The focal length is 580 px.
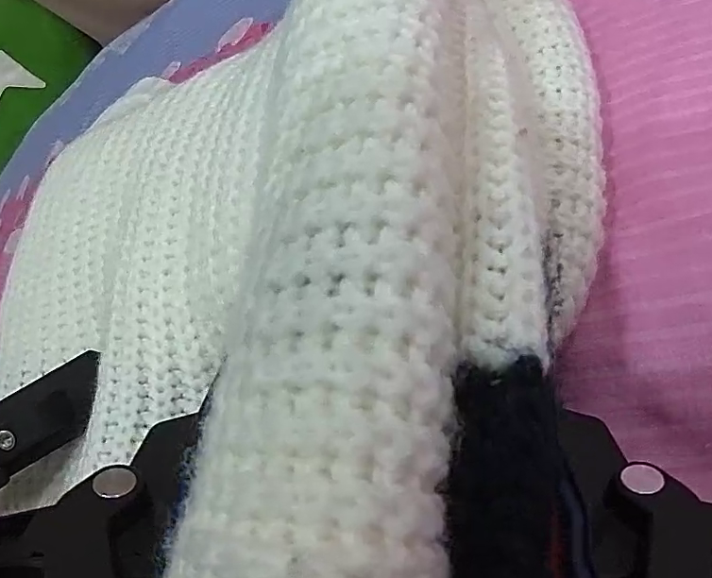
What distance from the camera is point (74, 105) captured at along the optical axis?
56.5 centimetres

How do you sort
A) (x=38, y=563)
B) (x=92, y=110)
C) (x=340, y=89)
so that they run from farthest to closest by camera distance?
(x=92, y=110)
(x=340, y=89)
(x=38, y=563)

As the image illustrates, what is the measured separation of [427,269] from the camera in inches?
3.14

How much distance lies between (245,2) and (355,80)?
353 millimetres

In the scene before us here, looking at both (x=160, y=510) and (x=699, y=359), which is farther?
(x=699, y=359)

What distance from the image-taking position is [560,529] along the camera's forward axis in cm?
7.9

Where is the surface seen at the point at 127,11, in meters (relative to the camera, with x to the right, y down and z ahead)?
(-0.314, -0.366, 0.690)

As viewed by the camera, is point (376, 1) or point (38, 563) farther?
point (376, 1)

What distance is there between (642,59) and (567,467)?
0.12 meters

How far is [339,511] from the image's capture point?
0.07m

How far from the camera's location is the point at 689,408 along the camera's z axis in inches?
3.97

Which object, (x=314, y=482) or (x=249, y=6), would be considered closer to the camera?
(x=314, y=482)

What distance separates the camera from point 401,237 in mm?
80

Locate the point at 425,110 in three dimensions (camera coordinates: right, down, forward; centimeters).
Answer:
(1.1, -2.7, 8.7)

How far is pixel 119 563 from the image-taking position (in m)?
0.07

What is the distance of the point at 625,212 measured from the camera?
13.1cm

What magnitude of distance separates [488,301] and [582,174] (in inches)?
1.85

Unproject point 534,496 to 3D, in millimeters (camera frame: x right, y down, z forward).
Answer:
(25, 30, 76)

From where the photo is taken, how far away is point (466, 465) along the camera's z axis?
0.08 meters

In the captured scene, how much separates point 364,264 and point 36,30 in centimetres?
87.5

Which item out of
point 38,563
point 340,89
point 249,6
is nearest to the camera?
point 38,563

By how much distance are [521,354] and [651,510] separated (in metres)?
0.03
